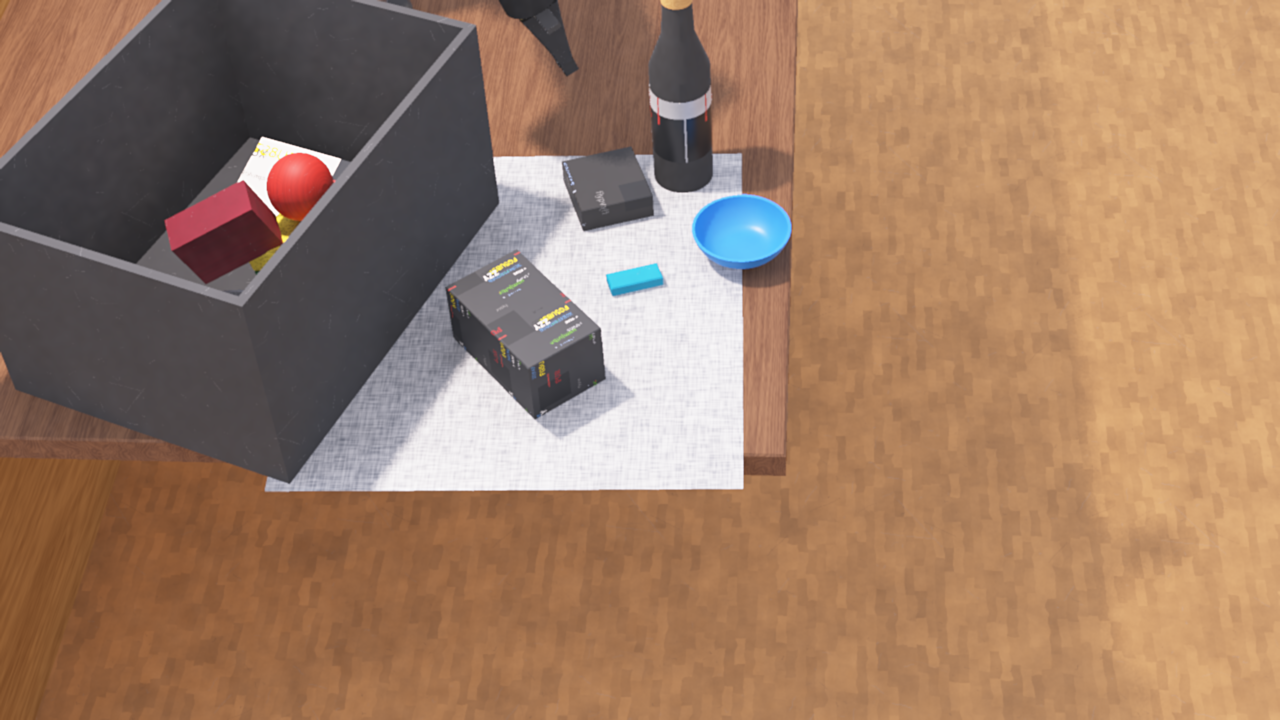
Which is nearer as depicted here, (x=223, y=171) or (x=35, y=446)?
(x=35, y=446)

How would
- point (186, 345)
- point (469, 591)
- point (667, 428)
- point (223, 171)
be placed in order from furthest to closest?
1. point (469, 591)
2. point (223, 171)
3. point (667, 428)
4. point (186, 345)

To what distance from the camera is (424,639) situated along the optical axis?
96.04 inches

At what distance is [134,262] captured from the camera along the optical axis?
1940 millimetres

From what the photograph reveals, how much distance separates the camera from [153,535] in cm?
257.5

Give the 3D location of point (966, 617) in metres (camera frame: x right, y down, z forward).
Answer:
(0.401, 0.316, 2.425)

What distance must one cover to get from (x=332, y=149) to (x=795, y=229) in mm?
1052

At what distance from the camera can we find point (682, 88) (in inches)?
74.29

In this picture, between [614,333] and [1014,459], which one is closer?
[614,333]

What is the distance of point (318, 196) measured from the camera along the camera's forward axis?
182.3cm

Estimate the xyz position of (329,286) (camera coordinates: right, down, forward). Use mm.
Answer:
(-268, -64, 1705)

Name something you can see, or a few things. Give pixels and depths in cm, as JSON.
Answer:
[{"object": "box", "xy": [526, 333], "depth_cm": 175.9}]

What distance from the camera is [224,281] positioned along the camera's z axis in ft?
6.298

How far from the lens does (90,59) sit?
2.183m

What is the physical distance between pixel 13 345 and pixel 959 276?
147.8 cm

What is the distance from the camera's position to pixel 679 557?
2.510m

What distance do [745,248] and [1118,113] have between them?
1.354 meters

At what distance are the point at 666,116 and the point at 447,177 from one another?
22.4cm
